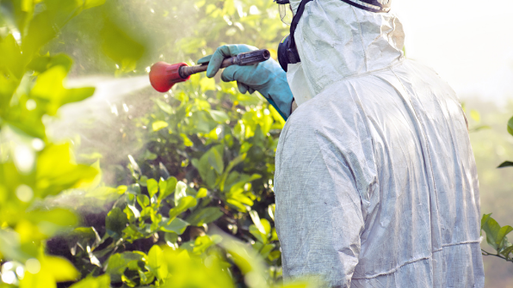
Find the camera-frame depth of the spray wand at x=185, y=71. I'd say 133.7 cm.
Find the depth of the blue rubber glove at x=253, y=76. I'd say 142.5 cm.
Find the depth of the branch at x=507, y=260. I'd say 126.5 cm.
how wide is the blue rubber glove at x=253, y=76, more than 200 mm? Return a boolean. false
